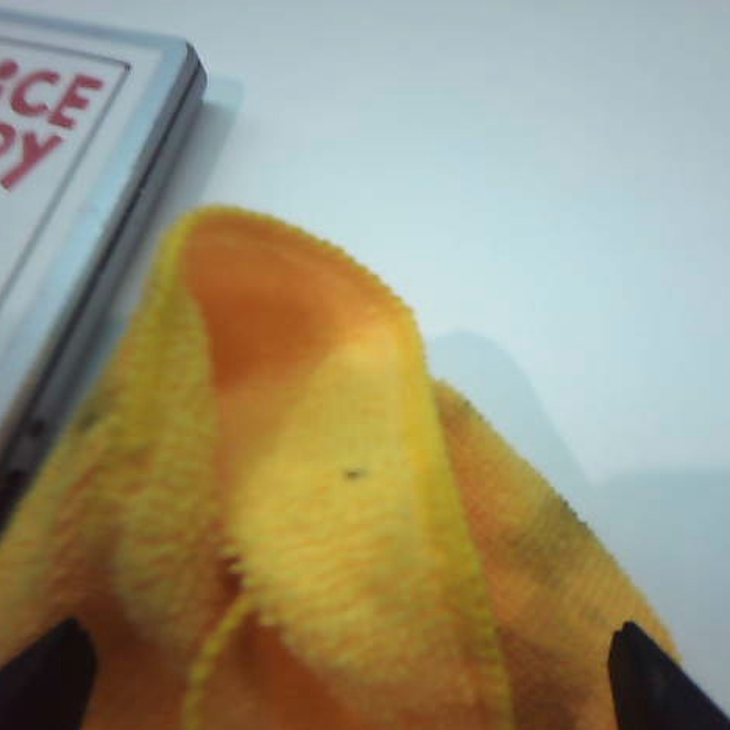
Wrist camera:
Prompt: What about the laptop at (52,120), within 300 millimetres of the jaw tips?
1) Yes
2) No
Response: 1)

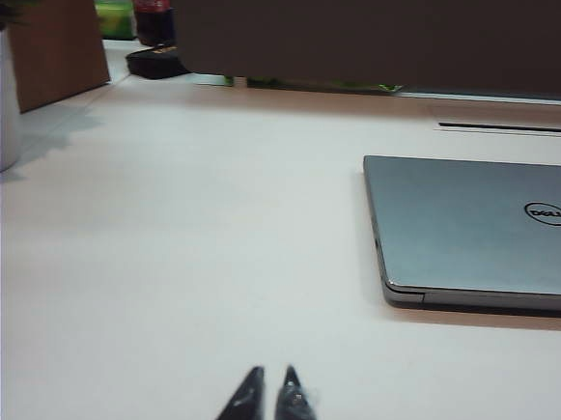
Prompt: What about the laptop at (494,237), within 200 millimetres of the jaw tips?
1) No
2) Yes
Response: 1)

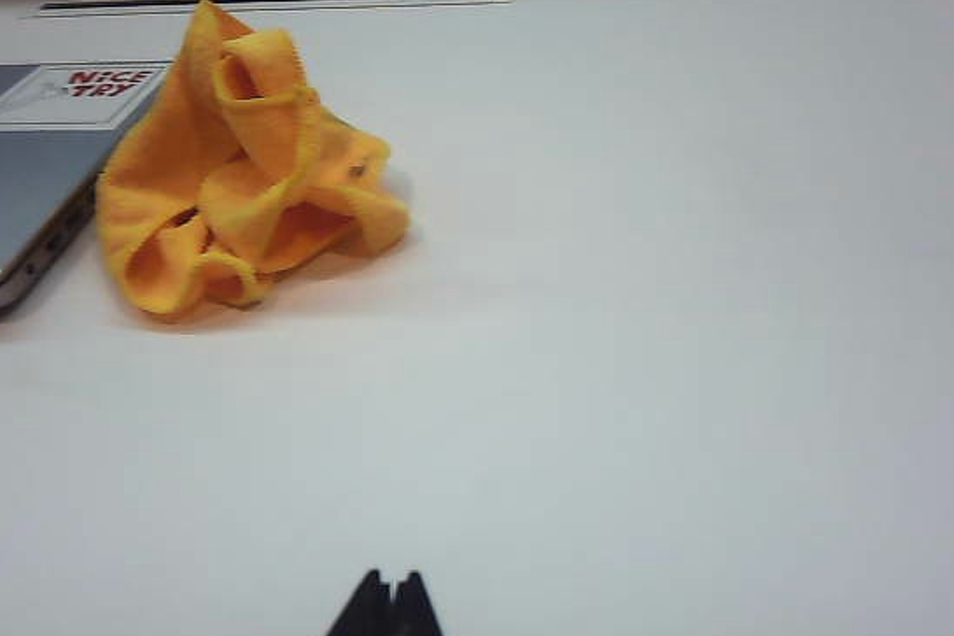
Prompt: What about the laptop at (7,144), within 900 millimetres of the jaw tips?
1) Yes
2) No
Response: 1)

